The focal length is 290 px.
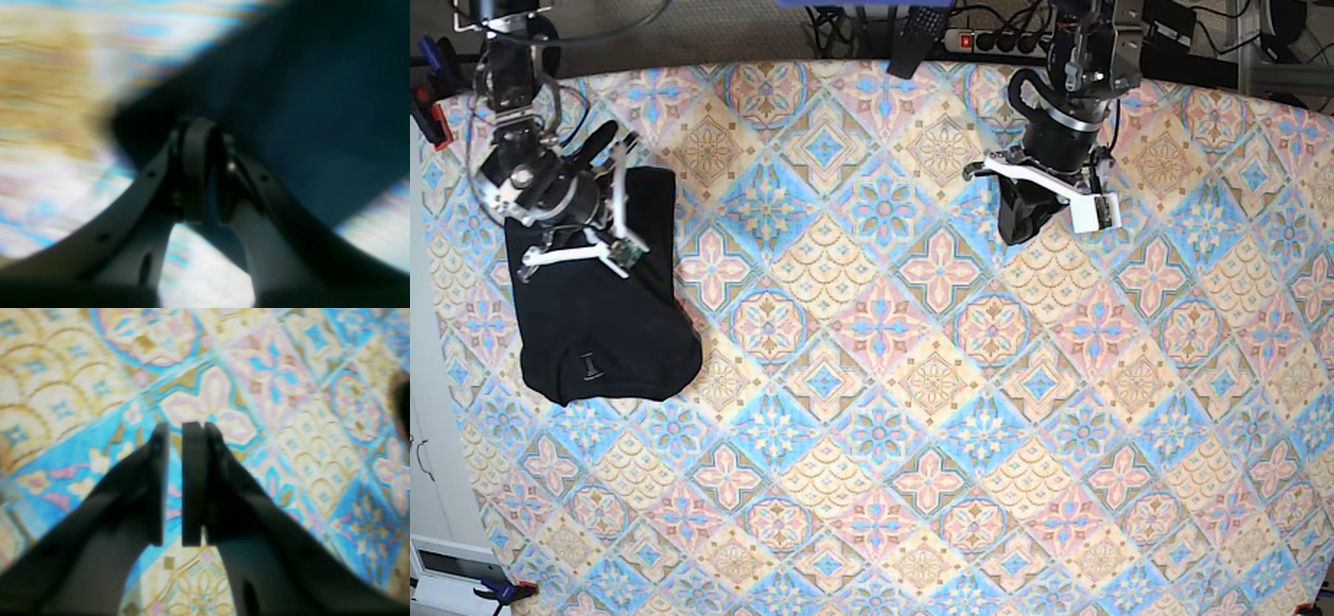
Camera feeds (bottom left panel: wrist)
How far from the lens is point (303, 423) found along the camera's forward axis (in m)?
0.277

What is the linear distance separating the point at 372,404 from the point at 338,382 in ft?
0.196

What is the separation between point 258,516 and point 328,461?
235 millimetres

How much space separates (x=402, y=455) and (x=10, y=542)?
15.99 inches

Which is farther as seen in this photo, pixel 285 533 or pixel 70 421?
pixel 70 421

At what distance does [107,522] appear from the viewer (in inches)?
2.86

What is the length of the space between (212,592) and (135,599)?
53 mm

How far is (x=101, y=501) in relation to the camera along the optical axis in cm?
7.7

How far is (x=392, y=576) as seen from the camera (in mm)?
299

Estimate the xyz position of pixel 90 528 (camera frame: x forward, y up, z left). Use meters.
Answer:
(0.067, -0.016, 0.027)

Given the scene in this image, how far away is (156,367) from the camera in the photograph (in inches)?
8.11

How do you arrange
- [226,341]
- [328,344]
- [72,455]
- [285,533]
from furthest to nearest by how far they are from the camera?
[328,344], [226,341], [72,455], [285,533]

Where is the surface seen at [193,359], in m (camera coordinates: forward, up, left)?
(0.225, 0.081, 0.010)

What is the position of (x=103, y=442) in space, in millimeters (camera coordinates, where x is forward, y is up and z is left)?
(175, 12, 63)

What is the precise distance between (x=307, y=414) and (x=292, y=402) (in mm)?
21

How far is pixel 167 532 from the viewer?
0.182 m

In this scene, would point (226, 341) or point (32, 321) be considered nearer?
point (32, 321)

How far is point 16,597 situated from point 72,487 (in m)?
0.119

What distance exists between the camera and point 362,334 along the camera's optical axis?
37.5cm

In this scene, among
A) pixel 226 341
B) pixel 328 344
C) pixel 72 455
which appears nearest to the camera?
pixel 72 455

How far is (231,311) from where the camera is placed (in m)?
0.259

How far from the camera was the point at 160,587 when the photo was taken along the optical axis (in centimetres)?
17.4
